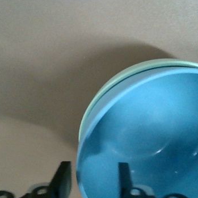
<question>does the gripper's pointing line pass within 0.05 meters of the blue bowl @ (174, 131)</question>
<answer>Nope</answer>
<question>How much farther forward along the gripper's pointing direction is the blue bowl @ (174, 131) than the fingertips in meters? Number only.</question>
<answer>0.040</answer>
